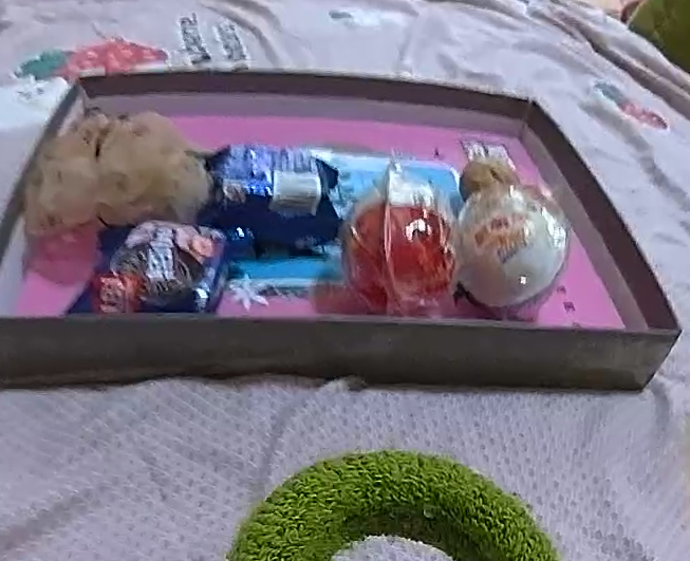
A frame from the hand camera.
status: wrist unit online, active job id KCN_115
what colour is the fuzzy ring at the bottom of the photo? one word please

green

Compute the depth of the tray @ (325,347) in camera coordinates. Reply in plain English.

Somewhere near 24.4 cm.

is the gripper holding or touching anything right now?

no gripper is visible in the photo, so i can't see it holding or touching anything.

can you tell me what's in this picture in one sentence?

a shallow open box with a pink and blue inside holds dark blue packets, two round plastic-wrapped items and some fluffy beige stuff, on a pale patterned cloth with a fuzzy green ring in front.

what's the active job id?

it's KCN_115

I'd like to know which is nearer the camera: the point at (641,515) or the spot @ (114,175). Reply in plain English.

The point at (641,515), by the look of it.

